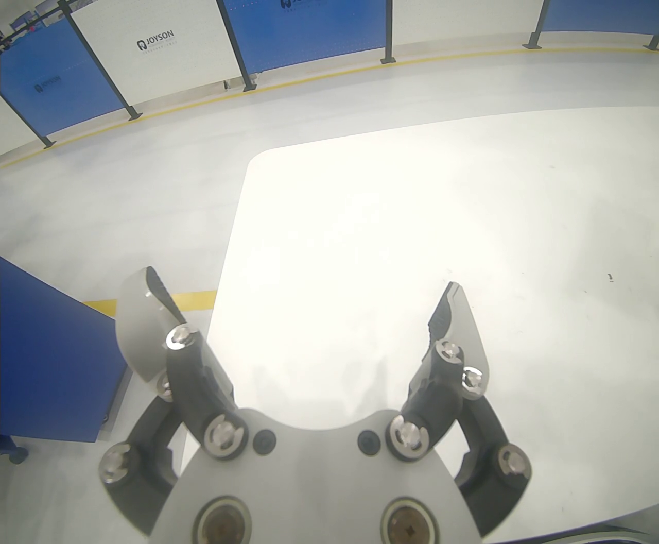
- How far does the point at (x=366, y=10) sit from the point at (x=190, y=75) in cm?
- 181.2 centimeters
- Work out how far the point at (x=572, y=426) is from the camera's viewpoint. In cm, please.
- 19.1 centimeters
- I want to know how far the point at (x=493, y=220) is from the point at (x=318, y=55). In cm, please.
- 289.4 centimeters
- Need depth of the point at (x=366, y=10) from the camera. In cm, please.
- 202.9 centimeters
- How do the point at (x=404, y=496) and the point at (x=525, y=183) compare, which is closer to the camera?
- the point at (x=404, y=496)
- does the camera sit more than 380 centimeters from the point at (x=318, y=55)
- nope
